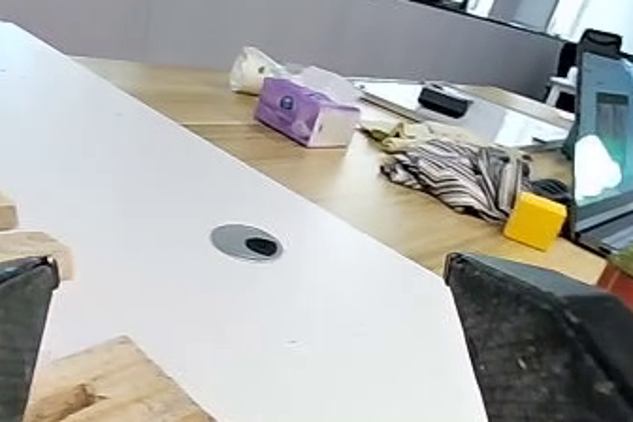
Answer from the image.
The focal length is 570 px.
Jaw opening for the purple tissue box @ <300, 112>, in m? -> 0.074
